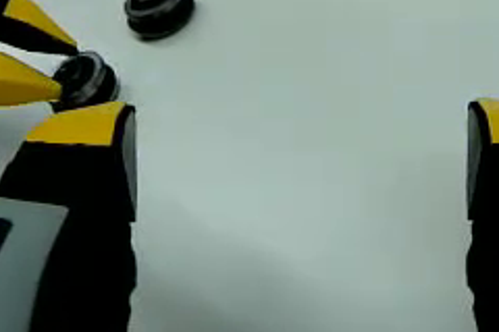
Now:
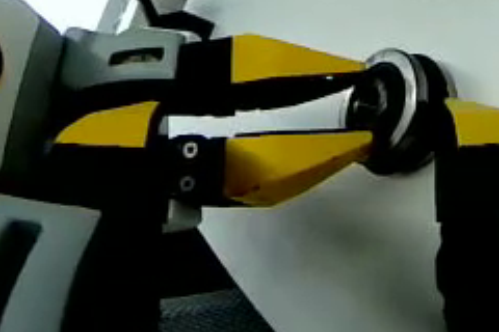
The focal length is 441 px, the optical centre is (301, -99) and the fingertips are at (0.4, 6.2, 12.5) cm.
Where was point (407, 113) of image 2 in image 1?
[86, 85]
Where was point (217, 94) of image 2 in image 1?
out of view
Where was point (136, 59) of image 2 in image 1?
out of view
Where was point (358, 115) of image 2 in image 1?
[61, 74]
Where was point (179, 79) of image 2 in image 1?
out of view
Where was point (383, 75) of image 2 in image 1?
[84, 62]
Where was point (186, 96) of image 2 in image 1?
out of view
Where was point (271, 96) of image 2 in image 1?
[19, 38]
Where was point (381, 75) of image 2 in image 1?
[83, 61]
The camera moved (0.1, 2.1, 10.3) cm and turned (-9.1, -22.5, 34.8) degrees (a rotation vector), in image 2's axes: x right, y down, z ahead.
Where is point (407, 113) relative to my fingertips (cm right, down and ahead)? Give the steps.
Same point in image 1: (86, 85)
Lens distortion: too large to triangulate
Depth by eye ≈ 11.8 cm
Right of the camera ≈ 3.2 cm
Down from the camera ≈ 6.3 cm
From the fingertips = (right, down, depth) - fingertips = (3.2, 6.3, 11.8) - (0.4, 6.2, 12.5) = (2.8, 0.1, -0.7) cm
If I closed now, would that point be between the fingertips? maybe
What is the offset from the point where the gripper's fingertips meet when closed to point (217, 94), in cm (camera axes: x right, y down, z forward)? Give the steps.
Same point in image 1: out of view, so can't triangulate
Depth by eye ≈ 14.5 cm
Right of the camera ≈ -3.0 cm
Down from the camera ≈ 6.9 cm
From the fingertips = (right, down, depth) - fingertips = (-3.0, 6.9, 14.5) - (0.4, 6.2, 12.5) = (-3.4, 0.7, 2.0) cm
If I closed now, would that point be between the fingertips? no
